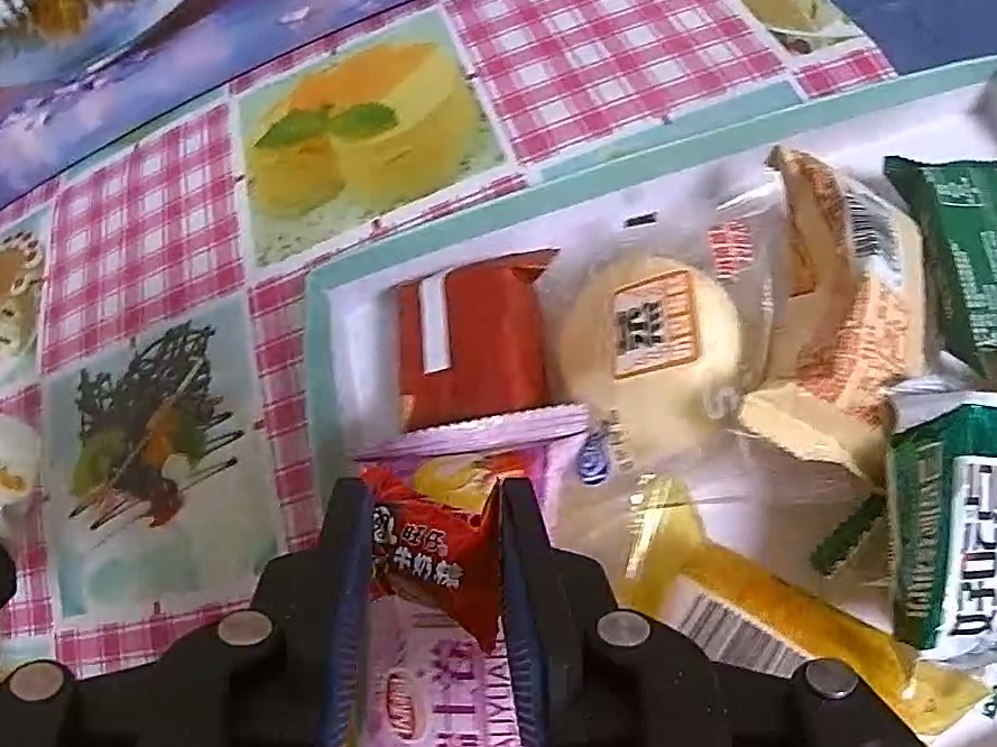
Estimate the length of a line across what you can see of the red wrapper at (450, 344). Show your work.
Actual size ≈ 4.7 cm
Edge pixels: (398, 352), (543, 331)
Size in the image = √((543 − 398)² + (352 − 331)²) = 147 px
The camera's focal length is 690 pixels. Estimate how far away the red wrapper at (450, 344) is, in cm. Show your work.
Depth = focal length × actual size / size in the image = 690 × 4.7 / 147 = 22.1 cm
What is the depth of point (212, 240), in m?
0.31
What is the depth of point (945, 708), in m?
0.11
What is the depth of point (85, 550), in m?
0.26
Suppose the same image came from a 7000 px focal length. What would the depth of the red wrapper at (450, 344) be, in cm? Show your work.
Depth = focal length × actual size / size in the image = 7000 × 4.7 / 147 = 223.8 cm
